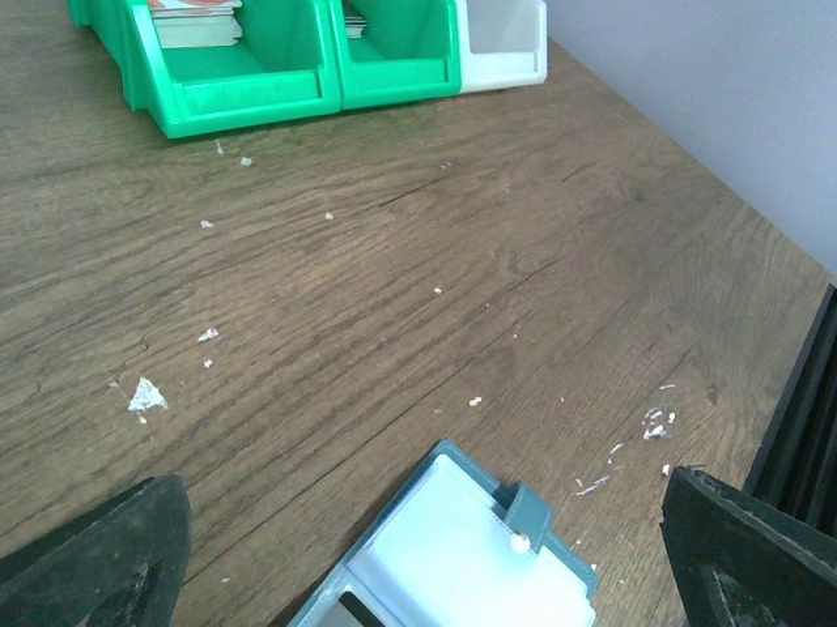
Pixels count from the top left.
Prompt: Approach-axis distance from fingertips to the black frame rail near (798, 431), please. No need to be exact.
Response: 9 inches

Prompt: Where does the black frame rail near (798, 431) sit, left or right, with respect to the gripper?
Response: right

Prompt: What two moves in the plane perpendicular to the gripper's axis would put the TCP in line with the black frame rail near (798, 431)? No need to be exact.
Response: right 11 inches, then down 7 inches

